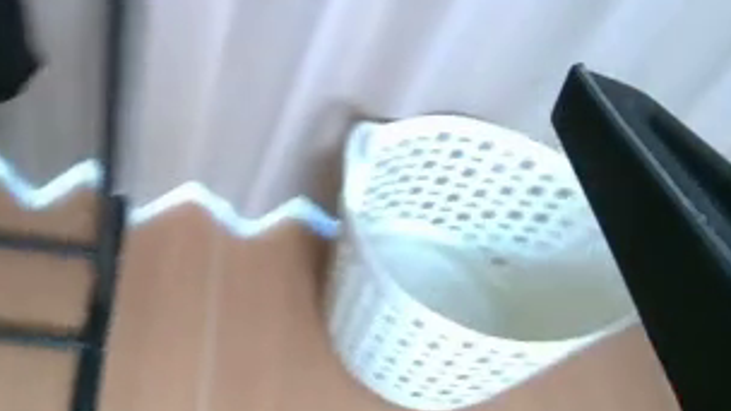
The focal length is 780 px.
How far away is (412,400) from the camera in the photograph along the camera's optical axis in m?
1.263

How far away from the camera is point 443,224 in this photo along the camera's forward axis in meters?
1.441

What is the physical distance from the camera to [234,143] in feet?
4.142

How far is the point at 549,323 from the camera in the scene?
4.350 ft

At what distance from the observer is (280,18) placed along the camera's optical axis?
1034 millimetres

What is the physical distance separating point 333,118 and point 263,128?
11.3cm

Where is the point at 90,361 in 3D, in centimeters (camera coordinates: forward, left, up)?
(114.5, 41.9, -24.0)

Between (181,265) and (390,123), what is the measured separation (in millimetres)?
421

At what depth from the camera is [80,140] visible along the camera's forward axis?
4.145 feet

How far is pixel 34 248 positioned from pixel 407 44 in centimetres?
68.8

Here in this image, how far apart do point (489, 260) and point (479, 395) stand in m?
0.300

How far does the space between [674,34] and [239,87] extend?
60.1cm

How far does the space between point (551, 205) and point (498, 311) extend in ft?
0.684

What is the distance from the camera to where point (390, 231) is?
4.629 ft

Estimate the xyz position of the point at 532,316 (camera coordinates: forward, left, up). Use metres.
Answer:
(1.369, -0.263, -0.178)

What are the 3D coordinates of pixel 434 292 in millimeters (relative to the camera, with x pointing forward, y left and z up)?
(1408, -109, -147)

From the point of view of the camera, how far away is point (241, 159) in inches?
51.18

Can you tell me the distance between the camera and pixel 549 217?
1.366 metres
